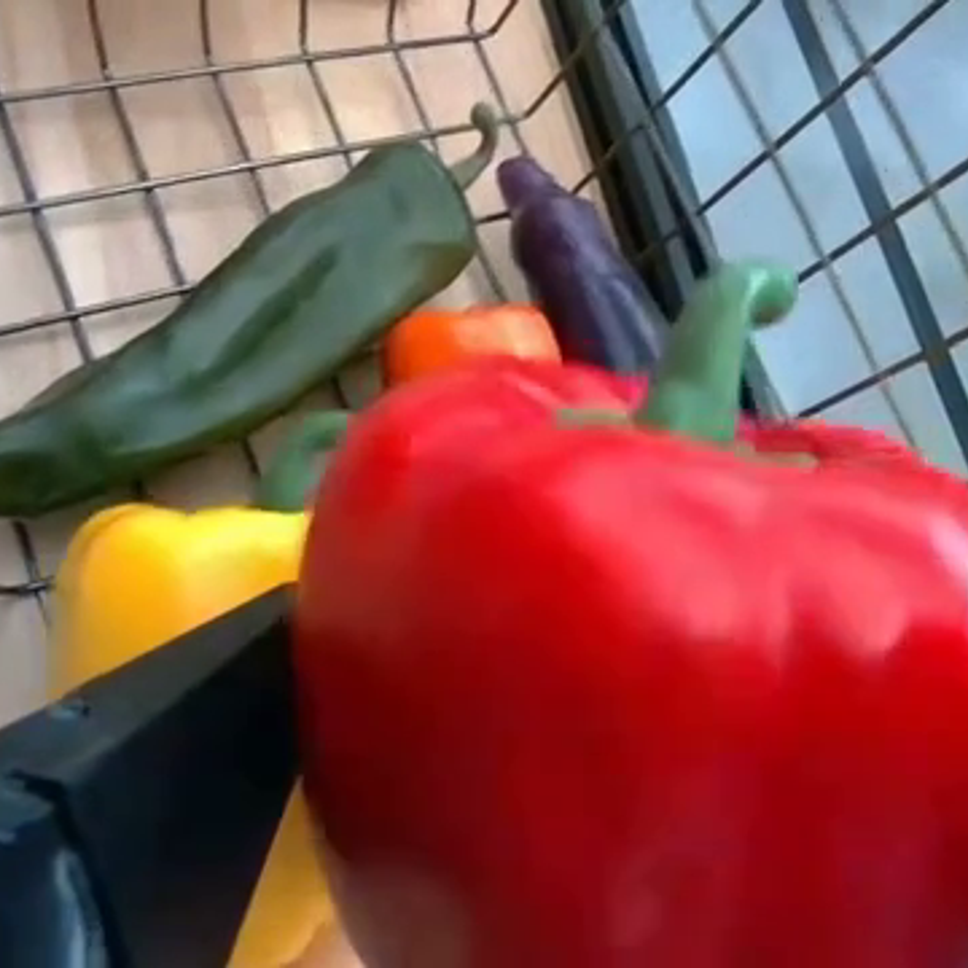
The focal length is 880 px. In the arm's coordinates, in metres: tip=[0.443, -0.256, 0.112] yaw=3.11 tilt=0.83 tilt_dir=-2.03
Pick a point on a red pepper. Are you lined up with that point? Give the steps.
Red pepper: at (676, 619)
Where the gripper would land, going straight down: (621, 635)
Offset right in the picture ≈ -0.013 m (measured in the arm's xy plane; from this camera angle, the point appears right of the landing spot)
Offset up in the picture ≈ -0.005 m
Picture right, in the arm's axes = (cos(yaw), sin(yaw)) = (cos(3.11), sin(3.11)) = (-1.000, 0.032)
Picture up, in the arm's axes = (-sin(yaw), cos(yaw)) = (-0.032, -1.000)
Move = offset right × picture right + offset up × picture up = -0.013 × (-1.000, 0.032) + (-0.005) × (-0.032, -1.000) = (0.013, 0.005) m
New position = tip + move = (0.443, -0.256) + (0.013, 0.005) = (0.456, -0.251) m
Length of the move = √(0.013² + 0.005²) = 0.014 m
Lined up (within 0.02 m)? 0.014 < 0.02, so yes
